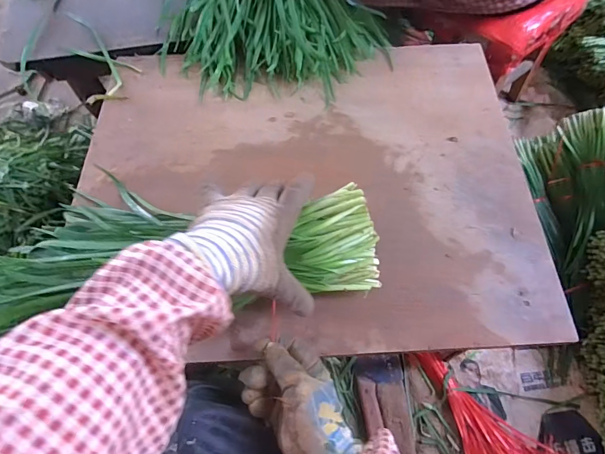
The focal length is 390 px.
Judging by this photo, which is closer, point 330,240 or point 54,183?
point 330,240

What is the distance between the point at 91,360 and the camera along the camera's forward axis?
0.225 meters

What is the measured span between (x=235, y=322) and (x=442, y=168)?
12.80 inches

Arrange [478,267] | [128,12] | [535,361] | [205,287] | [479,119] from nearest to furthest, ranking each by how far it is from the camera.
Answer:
[205,287] < [478,267] < [479,119] < [128,12] < [535,361]

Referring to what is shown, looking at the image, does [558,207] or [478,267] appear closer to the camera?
[478,267]

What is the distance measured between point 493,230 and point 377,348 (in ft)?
0.668

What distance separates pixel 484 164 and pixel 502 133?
0.061 metres

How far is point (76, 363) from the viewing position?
0.724 feet

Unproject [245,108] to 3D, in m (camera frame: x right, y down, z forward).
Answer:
(-0.081, -0.173, 0.575)

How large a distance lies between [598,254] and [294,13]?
2.231 ft

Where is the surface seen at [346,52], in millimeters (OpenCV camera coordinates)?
(69, -268, 592)

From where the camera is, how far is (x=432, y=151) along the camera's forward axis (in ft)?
1.700

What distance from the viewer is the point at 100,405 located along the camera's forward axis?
219mm

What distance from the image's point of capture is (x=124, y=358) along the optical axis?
0.773 ft

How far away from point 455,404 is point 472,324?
38.2 cm

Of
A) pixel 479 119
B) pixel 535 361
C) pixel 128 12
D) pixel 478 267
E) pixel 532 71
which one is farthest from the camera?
pixel 532 71

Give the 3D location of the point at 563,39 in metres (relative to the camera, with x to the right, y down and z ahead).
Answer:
(0.695, -0.499, 0.980)

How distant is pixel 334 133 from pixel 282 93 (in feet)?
0.355

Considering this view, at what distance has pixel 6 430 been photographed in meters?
0.194

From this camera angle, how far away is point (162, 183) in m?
0.530

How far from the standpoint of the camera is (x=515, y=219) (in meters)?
0.460

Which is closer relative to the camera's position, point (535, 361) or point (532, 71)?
point (535, 361)

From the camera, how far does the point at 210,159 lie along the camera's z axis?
1.765 feet
